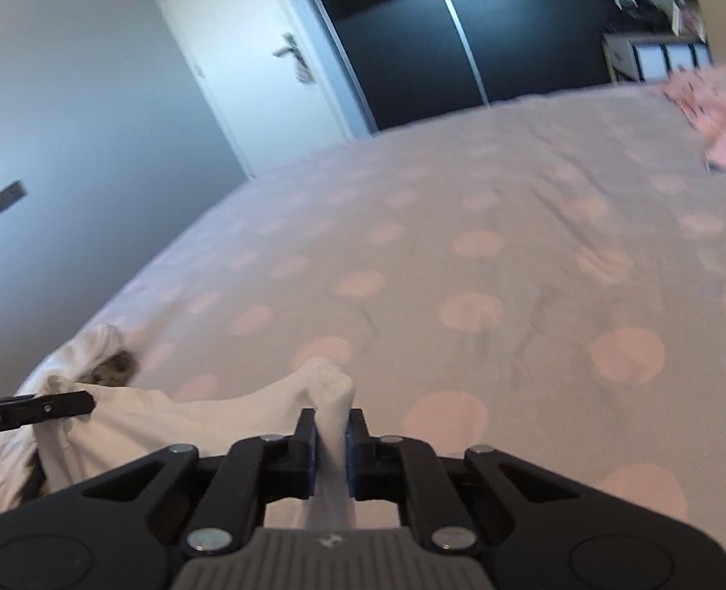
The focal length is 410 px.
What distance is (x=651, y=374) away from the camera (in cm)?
26.8

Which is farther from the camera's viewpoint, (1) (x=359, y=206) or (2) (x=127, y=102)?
(2) (x=127, y=102)

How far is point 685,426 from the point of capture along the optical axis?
219 mm

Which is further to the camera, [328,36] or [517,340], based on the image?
[328,36]

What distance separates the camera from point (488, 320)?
1.310 feet

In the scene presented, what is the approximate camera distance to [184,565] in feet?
0.157

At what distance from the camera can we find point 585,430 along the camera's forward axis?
0.260 m

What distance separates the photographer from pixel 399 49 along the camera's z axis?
1.847 meters

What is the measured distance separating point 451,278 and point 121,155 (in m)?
1.908

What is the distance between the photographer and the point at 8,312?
1.217 meters

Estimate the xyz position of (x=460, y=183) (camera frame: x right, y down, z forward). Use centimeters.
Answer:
(17.5, -20.2, 71.4)

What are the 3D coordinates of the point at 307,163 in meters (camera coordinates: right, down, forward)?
(-0.183, -0.449, 1.351)

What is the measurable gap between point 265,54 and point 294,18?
0.946 feet

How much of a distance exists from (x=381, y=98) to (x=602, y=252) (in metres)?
1.914

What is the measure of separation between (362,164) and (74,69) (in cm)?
165.3

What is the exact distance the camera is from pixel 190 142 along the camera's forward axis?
210.8cm

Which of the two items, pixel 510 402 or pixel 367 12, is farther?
pixel 367 12

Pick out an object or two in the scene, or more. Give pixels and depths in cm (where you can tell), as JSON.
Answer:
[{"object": "door", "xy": [252, 56], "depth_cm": 203.1}, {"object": "cloth", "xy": [162, 414]}]
